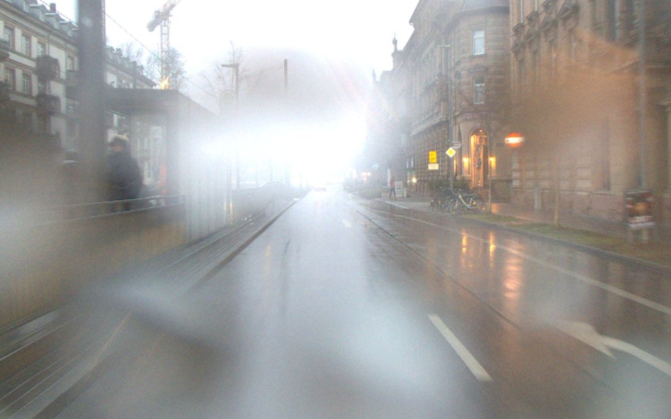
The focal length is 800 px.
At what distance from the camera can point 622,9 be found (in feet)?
80.4

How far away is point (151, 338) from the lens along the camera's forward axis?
7.69 metres

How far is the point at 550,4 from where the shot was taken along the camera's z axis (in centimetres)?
3618

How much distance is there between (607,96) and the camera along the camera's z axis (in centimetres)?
2645

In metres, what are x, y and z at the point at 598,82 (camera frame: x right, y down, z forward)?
(8.56, -3.95, 25.79)

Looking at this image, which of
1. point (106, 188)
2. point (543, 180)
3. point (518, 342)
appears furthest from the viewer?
point (543, 180)

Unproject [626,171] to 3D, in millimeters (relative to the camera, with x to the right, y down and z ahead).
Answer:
(9857, -1235, 26952)

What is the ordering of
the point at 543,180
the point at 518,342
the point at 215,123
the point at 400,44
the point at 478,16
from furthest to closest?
the point at 478,16
the point at 400,44
the point at 543,180
the point at 215,123
the point at 518,342

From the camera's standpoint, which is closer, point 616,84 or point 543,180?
point 616,84

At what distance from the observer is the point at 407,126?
44.2 meters

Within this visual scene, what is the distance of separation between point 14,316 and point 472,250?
3944 centimetres

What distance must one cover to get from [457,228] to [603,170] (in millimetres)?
14410

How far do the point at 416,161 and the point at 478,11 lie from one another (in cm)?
1728

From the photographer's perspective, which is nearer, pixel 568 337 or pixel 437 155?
pixel 568 337

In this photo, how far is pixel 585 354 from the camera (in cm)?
730

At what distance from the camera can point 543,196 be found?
37997 mm

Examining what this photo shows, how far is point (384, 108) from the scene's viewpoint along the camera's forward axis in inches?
1741

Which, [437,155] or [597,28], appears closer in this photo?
[597,28]

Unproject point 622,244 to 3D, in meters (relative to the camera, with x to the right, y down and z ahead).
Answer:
(6.72, 0.78, 18.70)

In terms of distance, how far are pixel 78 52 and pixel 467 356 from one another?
18.3 feet

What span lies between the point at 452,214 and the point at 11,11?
4023cm

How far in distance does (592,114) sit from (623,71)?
7147 millimetres

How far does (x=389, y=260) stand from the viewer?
46.2m
